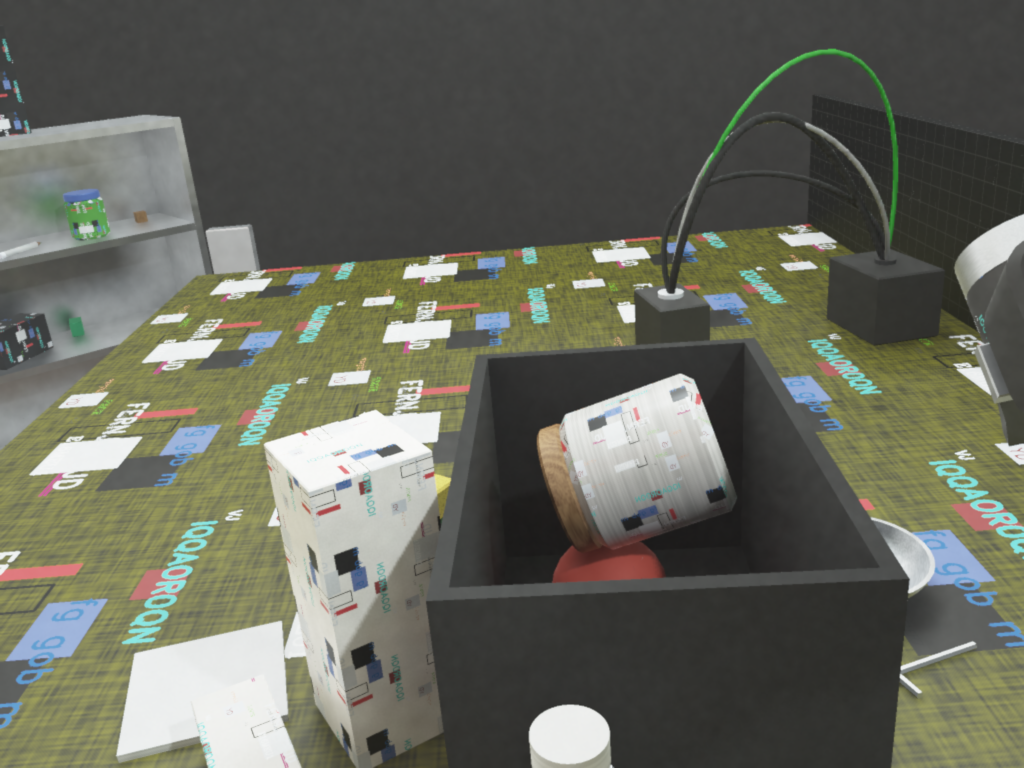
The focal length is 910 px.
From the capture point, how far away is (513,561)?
711mm

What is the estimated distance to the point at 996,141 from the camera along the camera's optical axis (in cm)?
102.3

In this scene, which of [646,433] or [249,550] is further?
[249,550]

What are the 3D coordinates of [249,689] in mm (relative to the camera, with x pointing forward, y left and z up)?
(538, 154, -180)

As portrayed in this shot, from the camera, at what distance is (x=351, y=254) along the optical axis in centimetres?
333.9

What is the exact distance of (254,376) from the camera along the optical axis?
1154 mm

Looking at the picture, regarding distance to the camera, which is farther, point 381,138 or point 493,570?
point 381,138

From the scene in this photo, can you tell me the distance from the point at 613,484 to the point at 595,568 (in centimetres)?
6.9

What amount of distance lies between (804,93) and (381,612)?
291.2 centimetres

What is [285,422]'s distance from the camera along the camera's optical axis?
1010mm

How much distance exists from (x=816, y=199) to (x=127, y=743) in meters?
1.428

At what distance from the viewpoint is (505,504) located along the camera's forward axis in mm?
700

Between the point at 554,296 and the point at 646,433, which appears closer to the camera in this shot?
the point at 646,433

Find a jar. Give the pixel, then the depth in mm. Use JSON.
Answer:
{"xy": [635, 466], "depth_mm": 517}

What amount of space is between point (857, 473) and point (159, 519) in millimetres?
624

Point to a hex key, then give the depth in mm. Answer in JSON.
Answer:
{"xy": [930, 662], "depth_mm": 569}

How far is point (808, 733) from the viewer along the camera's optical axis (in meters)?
0.406

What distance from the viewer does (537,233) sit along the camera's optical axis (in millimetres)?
3251

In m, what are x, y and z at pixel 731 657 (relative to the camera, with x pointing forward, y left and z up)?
(0.392, -0.094, -0.117)
